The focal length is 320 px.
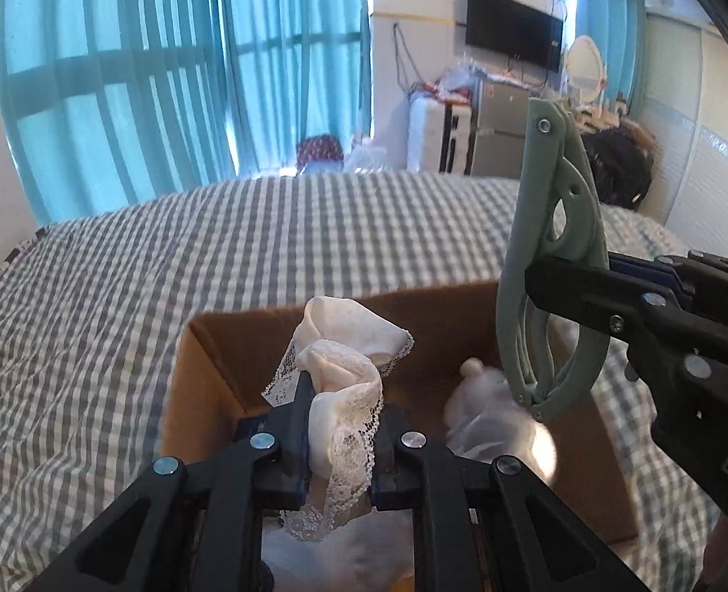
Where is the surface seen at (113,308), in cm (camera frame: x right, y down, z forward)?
(-28.4, 1.4, 27.7)

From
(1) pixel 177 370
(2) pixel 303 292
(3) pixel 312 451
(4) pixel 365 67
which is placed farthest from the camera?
(4) pixel 365 67

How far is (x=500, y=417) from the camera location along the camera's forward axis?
0.458 feet

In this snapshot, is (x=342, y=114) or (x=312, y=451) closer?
(x=312, y=451)

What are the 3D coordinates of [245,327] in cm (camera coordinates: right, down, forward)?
(-6.6, 1.7, 16.7)

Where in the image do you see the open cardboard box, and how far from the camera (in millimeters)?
[205,360], 168 millimeters

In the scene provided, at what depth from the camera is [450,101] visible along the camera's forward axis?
4.476 ft

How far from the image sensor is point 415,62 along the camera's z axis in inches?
59.97

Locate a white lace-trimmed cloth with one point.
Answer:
(348,360)

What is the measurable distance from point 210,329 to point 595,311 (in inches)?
7.03

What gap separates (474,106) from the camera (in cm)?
143.0

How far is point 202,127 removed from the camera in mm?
1290

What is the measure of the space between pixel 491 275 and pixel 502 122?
1599 mm

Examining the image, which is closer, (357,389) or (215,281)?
(357,389)

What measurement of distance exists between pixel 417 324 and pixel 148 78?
1.28m

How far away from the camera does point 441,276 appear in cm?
32.6

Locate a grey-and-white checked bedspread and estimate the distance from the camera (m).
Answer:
[92,309], 0.274 m

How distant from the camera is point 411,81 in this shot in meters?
1.61

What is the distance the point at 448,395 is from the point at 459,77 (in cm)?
188.1

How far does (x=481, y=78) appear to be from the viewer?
132.2 cm
